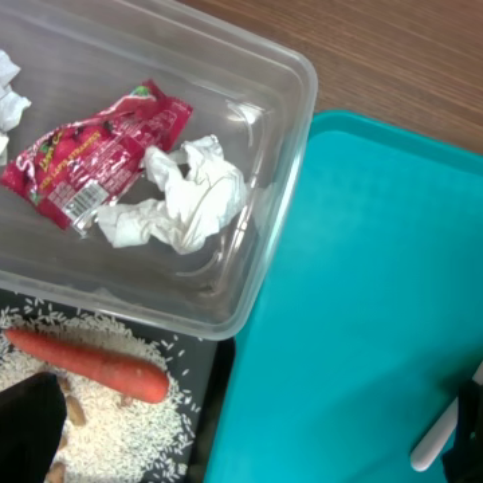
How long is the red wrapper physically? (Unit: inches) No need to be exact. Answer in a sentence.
At full length, the red wrapper measures close to 5 inches.
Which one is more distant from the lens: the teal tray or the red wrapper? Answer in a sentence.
Between the teal tray and the red wrapper, the object deeper in the scene is the teal tray.
